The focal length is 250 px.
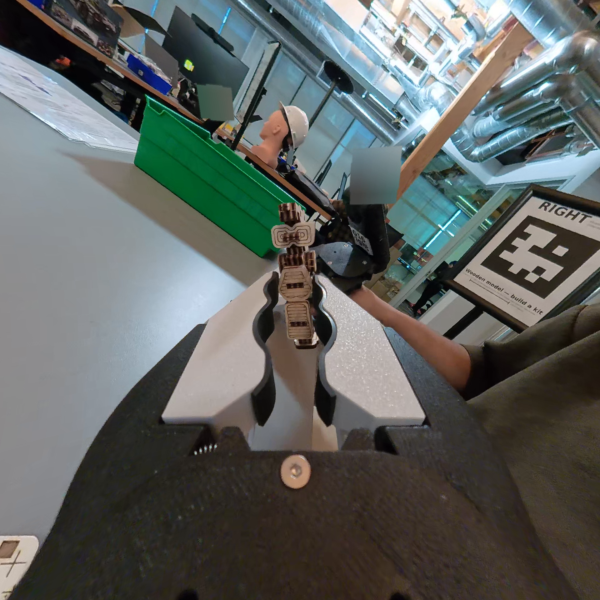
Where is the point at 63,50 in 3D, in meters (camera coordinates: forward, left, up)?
(1.599, 1.502, 1.588)

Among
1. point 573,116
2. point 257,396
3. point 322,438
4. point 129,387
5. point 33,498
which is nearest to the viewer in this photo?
point 257,396

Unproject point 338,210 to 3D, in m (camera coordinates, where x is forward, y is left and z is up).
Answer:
(1.786, -0.276, 0.633)

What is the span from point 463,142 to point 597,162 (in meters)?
1.467

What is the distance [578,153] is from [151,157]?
3.875 m

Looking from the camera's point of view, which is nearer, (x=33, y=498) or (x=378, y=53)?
(x=33, y=498)

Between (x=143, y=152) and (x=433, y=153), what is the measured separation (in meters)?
2.893

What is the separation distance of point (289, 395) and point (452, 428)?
0.177 meters

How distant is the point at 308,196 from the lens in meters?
1.672

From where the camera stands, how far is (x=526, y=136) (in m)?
2.679

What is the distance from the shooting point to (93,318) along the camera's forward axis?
0.165 m

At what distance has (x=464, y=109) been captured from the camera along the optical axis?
2.339 metres

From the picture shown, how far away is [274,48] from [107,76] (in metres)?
1.669

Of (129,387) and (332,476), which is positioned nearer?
(332,476)

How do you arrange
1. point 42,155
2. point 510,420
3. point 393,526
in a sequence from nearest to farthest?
point 393,526, point 510,420, point 42,155

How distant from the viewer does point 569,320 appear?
0.307 m

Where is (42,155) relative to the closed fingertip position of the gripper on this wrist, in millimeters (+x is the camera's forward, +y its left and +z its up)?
(122, 281, 143)

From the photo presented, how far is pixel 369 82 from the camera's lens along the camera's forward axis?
423.9 cm

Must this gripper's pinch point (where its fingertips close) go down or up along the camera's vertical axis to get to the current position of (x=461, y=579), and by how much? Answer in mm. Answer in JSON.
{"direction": "down", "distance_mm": 57}

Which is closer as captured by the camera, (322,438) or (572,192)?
(322,438)

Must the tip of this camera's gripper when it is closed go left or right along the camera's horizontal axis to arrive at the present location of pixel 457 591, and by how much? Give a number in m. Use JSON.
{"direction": "right", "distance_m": 0.023}

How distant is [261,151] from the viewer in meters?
1.618

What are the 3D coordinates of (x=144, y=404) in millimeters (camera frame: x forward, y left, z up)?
(67, 41, -28)

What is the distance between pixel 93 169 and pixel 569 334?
2.036 ft

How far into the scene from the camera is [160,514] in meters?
0.044

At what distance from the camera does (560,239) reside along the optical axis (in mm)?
566

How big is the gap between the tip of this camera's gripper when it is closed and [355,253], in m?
0.187
